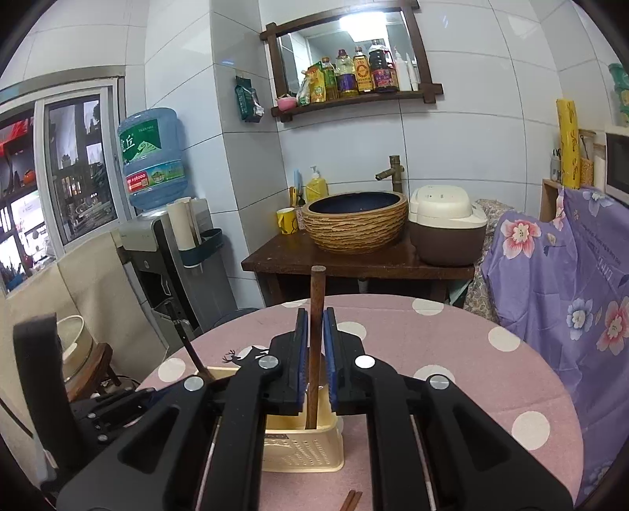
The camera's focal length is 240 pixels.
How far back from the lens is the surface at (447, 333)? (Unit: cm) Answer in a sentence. The camera is separated from the surface at (447, 333) by 39.0 cm.
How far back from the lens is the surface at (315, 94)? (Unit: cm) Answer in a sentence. The camera is separated from the surface at (315, 94) by 87.0 cm.
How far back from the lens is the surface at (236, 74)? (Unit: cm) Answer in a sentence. The camera is separated from the surface at (236, 74) by 76.1 cm.
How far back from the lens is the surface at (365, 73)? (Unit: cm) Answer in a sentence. The camera is separated from the surface at (365, 73) by 76.0 cm.
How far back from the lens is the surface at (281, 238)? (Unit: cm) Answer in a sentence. The camera is separated from the surface at (281, 238) by 105.9 cm.
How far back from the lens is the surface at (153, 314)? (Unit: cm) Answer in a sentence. The camera is separated from the surface at (153, 314) by 94.0 cm.
